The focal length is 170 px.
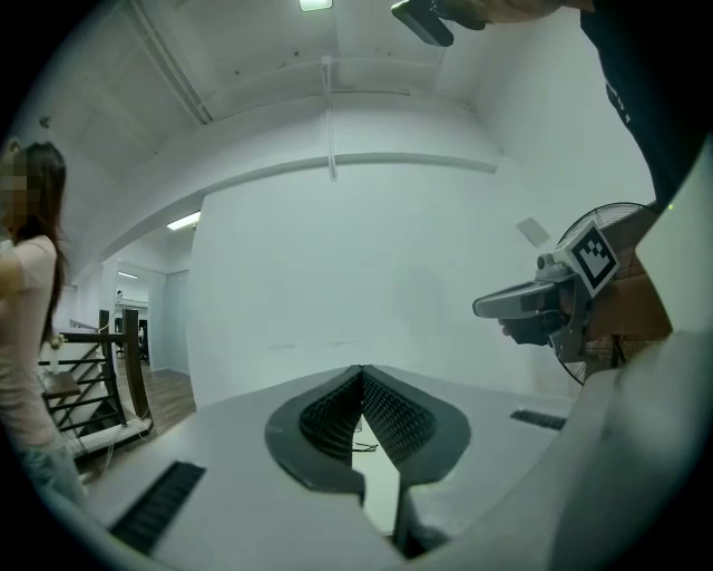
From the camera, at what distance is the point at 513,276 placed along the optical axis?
831mm

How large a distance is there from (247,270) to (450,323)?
3.688ft

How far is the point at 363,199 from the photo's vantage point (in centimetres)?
91.9

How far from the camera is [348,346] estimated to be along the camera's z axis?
77.1 centimetres

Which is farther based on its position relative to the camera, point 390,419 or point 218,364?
point 218,364

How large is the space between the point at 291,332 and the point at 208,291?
605 millimetres

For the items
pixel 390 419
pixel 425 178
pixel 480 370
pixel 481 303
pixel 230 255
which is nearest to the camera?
pixel 390 419

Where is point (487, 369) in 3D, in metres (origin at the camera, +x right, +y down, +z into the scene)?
(0.705, 0.468, 0.730)

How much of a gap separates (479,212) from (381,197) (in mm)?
657

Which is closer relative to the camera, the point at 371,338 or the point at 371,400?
the point at 371,400

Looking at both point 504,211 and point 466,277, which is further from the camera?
point 504,211

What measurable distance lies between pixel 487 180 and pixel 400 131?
2.453ft

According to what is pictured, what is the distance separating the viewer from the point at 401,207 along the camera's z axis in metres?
0.909

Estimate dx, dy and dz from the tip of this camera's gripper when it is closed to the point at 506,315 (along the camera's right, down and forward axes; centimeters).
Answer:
(17.6, -1.5, 5.9)

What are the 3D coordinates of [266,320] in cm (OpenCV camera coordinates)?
(-46.9, 18.7, 79.3)

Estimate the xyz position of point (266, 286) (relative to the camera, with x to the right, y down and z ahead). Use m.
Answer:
(-0.483, 0.010, 0.826)

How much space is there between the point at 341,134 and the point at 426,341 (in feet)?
4.719

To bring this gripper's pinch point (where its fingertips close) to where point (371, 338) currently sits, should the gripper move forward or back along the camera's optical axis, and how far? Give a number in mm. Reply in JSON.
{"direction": "forward", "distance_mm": 668}

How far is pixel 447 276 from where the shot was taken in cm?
83.5

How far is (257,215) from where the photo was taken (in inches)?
35.64

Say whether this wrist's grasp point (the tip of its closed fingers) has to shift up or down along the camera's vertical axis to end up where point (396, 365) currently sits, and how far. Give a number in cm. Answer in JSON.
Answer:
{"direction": "down", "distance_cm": 33.5}

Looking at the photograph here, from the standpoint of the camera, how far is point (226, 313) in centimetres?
79.9

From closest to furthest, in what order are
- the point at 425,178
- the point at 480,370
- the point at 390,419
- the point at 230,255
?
1. the point at 390,419
2. the point at 480,370
3. the point at 230,255
4. the point at 425,178

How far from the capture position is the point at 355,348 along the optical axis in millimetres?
768

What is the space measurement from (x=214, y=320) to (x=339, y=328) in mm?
742

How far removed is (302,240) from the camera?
34.31 inches

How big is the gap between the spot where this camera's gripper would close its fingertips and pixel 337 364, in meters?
0.730
